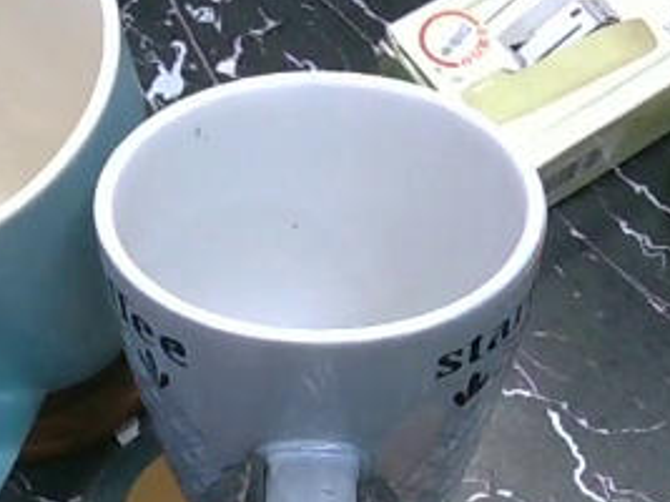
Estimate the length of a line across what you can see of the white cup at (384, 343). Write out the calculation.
Actual span ≈ 6.2 cm
Edge pixels: (159, 431), (531, 287)
Apparent span = √((531 − 159)² + (431 − 287)²) = 399 px
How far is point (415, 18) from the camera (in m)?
0.25
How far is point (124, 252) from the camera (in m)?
0.15
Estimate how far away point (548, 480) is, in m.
0.25
